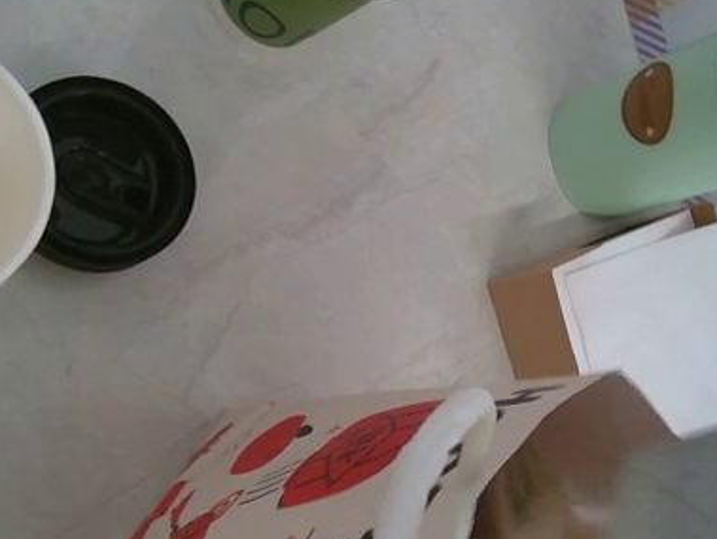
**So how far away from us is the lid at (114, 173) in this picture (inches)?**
Its depth is about 14 inches.

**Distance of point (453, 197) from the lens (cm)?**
It's about 51 centimeters away.

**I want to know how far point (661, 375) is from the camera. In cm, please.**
Somewhere near 54 centimeters.

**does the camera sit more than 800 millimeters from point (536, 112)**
No.

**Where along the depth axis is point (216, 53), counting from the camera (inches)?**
Looks like 17 inches.

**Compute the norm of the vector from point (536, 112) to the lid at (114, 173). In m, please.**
About 0.34 meters.

